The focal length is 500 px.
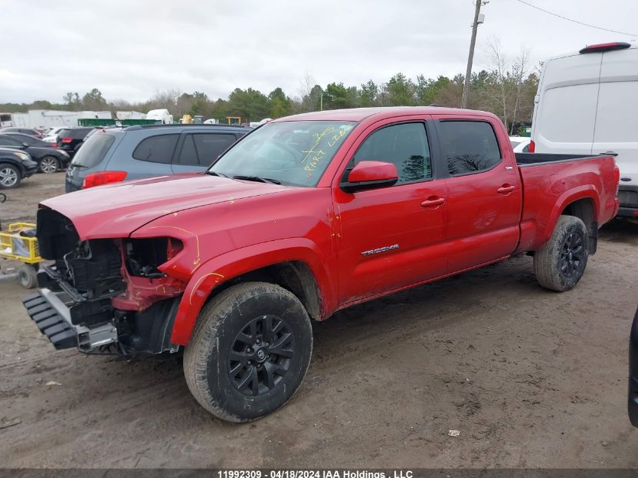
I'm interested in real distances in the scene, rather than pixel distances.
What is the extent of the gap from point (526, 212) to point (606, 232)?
4.95 meters

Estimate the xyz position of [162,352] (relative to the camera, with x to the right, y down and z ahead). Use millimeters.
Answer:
(-871, 632, 2796)

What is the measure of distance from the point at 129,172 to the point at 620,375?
5.50m

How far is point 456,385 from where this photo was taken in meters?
3.51

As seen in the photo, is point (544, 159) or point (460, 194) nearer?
point (460, 194)

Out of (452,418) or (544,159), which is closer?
(452,418)

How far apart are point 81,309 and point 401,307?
312 cm

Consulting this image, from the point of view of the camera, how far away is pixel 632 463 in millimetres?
2740

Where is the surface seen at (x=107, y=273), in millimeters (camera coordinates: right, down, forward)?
(-1186, 193, 2814)

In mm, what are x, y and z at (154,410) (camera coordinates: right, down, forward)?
(-1066, 1111, 3246)

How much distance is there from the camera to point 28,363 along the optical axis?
151 inches

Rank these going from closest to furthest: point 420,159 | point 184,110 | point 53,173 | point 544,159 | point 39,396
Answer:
point 39,396, point 420,159, point 544,159, point 53,173, point 184,110

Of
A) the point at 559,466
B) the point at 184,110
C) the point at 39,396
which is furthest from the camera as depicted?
the point at 184,110

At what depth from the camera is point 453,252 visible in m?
4.20

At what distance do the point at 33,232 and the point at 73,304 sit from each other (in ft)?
10.6

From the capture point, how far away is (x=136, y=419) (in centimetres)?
314

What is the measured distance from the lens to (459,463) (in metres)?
2.73

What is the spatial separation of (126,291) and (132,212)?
0.45m

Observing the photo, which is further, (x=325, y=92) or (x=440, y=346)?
(x=325, y=92)

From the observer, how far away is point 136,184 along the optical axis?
3.71 m

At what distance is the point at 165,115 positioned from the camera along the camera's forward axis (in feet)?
147

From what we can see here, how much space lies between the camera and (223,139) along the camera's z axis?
24.1ft

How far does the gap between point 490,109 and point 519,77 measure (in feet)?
9.29
